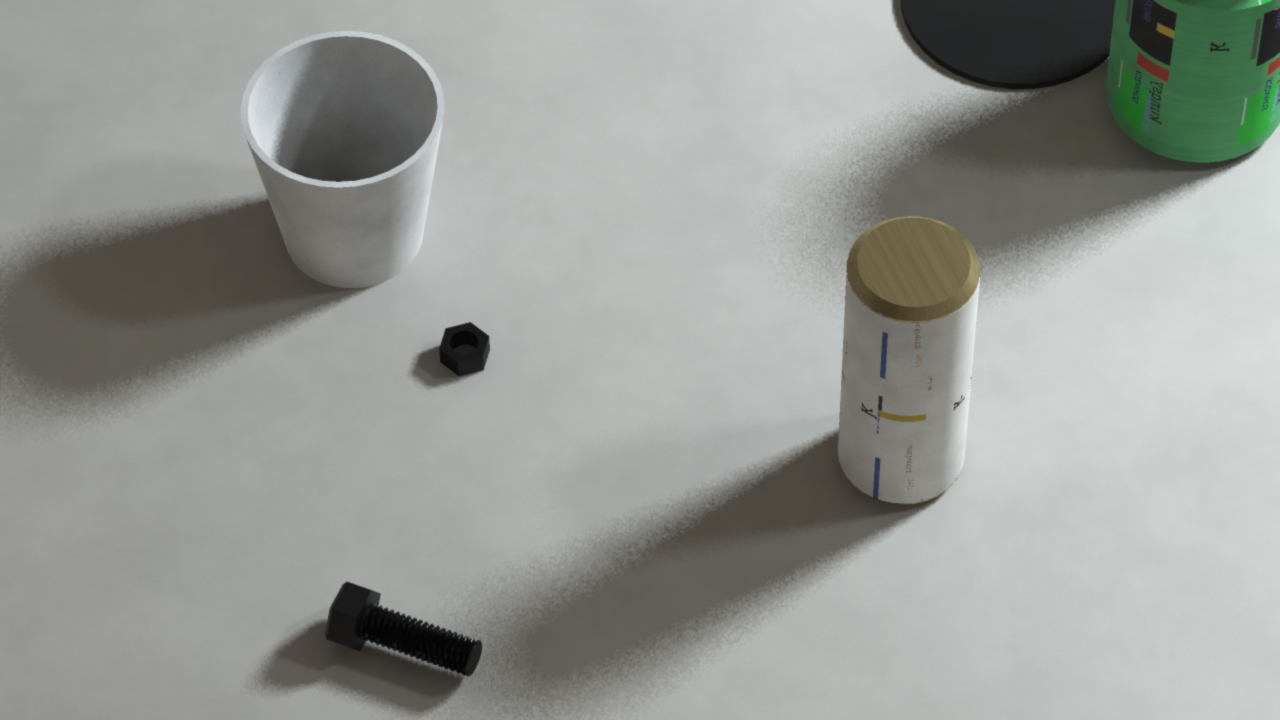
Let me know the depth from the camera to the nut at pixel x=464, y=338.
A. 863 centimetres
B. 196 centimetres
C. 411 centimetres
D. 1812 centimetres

B

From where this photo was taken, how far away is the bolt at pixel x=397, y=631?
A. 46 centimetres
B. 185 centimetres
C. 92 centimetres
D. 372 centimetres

B

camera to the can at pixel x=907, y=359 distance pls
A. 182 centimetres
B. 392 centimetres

A

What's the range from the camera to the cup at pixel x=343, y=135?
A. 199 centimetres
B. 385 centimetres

A

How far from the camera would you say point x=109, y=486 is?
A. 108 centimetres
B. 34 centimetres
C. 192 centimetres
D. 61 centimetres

C

